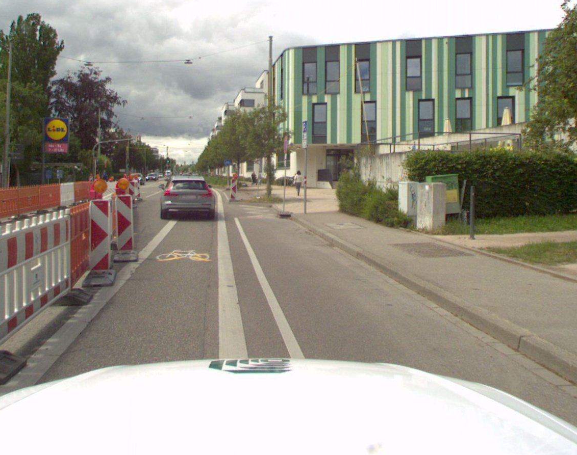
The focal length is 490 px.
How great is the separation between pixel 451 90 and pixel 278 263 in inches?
1271

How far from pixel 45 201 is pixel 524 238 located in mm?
16932

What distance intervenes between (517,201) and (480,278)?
24.8 feet

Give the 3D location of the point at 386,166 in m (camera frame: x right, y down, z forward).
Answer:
(3.03, -1.96, 15.85)

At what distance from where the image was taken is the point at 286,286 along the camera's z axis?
7.03 meters

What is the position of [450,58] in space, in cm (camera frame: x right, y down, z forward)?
(1180, -1233, 3649)

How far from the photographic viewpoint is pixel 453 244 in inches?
394

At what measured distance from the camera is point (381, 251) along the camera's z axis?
30.9 feet

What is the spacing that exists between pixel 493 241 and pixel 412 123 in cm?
2863

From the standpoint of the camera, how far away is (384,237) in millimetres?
11298

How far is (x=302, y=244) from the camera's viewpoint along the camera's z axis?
11149 millimetres

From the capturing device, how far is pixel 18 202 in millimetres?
16577

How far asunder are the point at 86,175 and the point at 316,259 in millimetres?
53503

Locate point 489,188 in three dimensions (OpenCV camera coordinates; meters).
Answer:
(5.13, -1.06, 13.30)

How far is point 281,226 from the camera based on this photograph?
14.8 meters

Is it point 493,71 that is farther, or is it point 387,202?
point 493,71

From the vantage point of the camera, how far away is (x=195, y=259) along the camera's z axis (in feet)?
29.9

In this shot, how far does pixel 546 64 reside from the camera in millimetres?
9492

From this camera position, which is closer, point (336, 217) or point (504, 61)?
point (336, 217)

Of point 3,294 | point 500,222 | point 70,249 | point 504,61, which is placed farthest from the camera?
point 504,61

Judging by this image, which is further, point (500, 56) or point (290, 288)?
point (500, 56)

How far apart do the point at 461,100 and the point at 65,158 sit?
147ft

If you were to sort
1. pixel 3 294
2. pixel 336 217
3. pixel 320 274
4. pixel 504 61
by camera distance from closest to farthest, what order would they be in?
1. pixel 3 294
2. pixel 320 274
3. pixel 336 217
4. pixel 504 61
